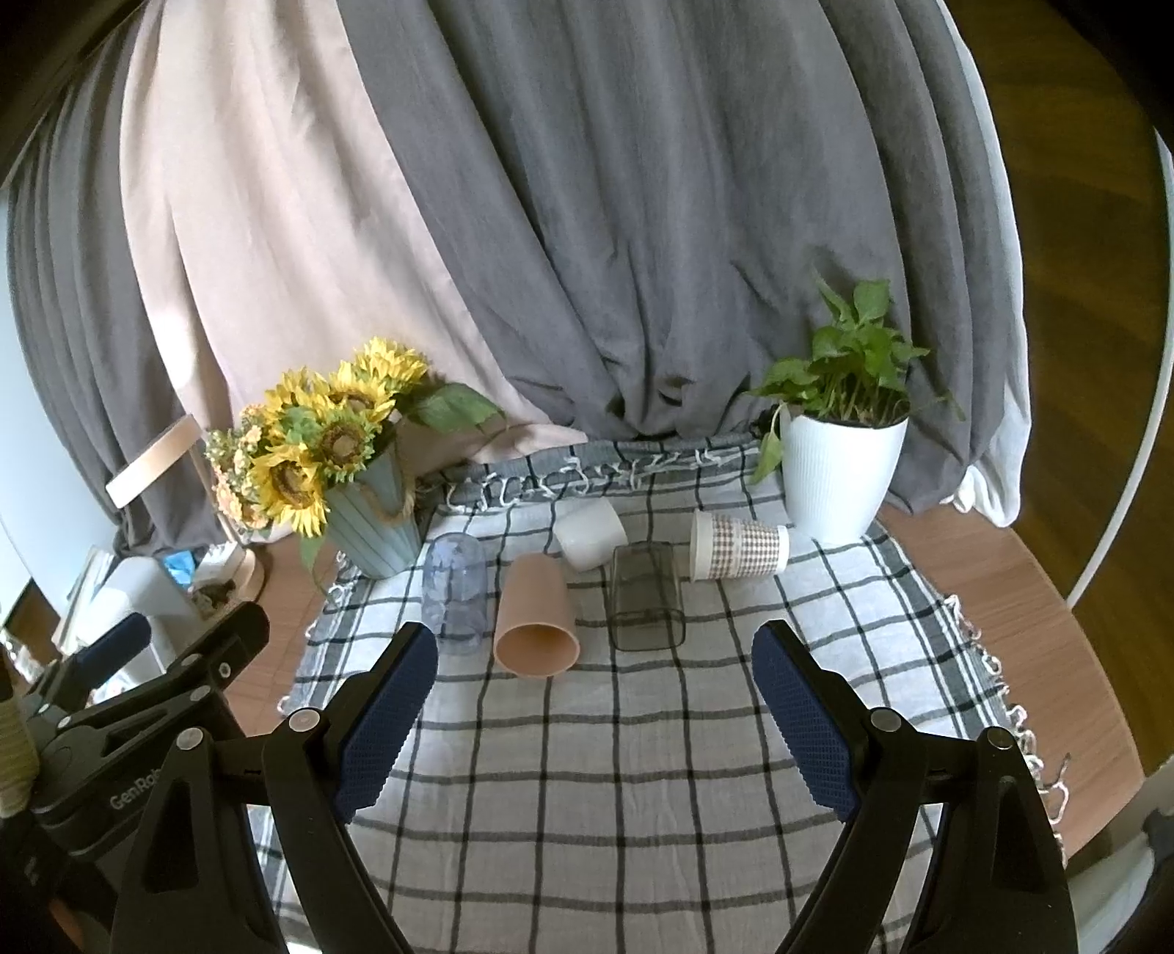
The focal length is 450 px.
[request] Tell me which of the white ribbed plant pot @ (837, 468) and the white cup @ (588, 531) sits nearer to the lens.
[reply] the white ribbed plant pot
[request] Find the distance between the checked cloth @ (625, 803) and the camera.
[reply] about 28.0 cm
[request] need width of the white cup @ (588, 531)
[reply] about 6.5 cm
